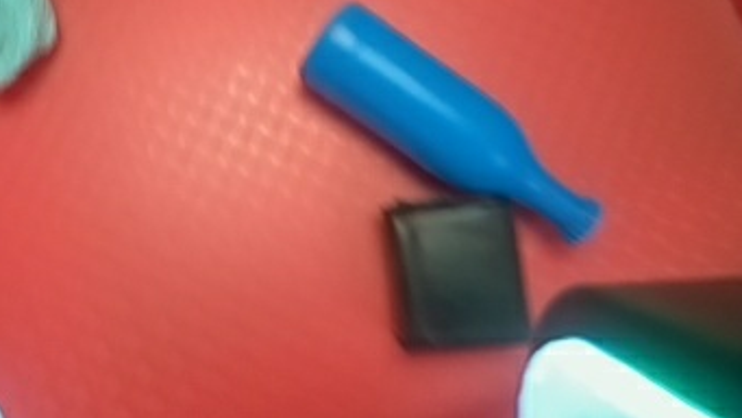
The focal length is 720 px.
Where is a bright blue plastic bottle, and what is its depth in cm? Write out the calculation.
Position in the image: (366, 68)
Edges: (322, 37), (596, 230)
Size in the image = √((596 - 322)² + (230 - 37)²) = 335 px
Actual size ≈ 11.2 cm
Distance = focal length × actual size / size in the image = 720 × 11.2 / 335 = 24.1 cm
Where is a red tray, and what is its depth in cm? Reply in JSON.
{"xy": [140, 236], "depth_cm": 25.3}
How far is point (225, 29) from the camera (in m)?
0.267
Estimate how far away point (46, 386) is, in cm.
24.4
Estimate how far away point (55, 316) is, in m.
0.248
